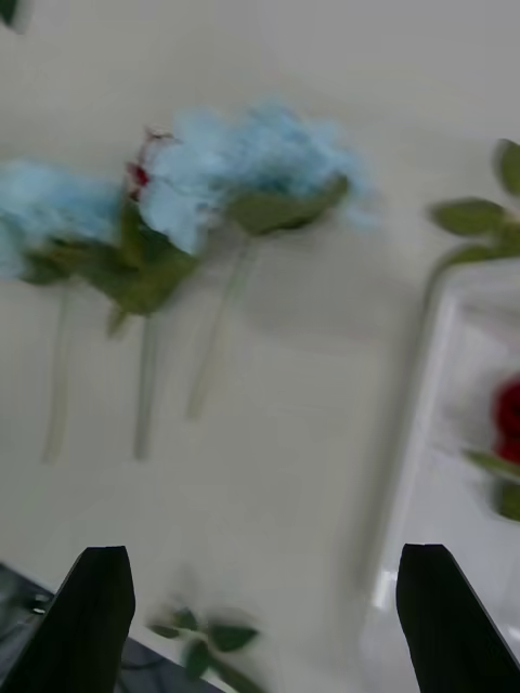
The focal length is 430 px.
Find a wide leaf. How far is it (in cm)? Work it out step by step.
Position in the image: (466, 214)
Opposite edges: (467, 198), (467, 235)
Span in the image = 235 - 198 = 37 px
Physical span ~ 3.1 cm
Depth = focal length * physical span / span in the image = 430 * 3.1 / 37 = 36.0 cm
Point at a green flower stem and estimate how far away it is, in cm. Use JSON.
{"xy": [200, 383], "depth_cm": 42.2}
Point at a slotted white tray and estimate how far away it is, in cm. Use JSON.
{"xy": [471, 332], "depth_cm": 36.0}
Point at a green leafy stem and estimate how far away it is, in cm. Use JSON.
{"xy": [205, 645], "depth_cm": 44.8}
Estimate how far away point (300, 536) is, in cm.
41.7
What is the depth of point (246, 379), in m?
0.41
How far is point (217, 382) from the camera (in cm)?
41.8
